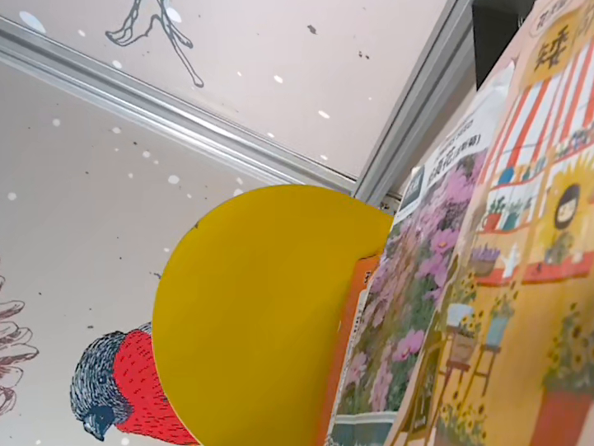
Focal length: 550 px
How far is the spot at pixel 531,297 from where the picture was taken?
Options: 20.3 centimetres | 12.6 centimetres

12.6 centimetres

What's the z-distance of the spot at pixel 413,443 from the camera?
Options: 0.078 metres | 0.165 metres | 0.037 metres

0.165 metres

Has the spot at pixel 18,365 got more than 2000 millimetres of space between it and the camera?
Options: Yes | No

No

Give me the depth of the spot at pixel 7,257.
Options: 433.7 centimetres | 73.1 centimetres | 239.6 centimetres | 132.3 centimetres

73.1 centimetres

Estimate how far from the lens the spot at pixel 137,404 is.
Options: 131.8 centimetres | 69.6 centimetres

69.6 centimetres

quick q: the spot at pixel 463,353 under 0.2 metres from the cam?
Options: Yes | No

Yes

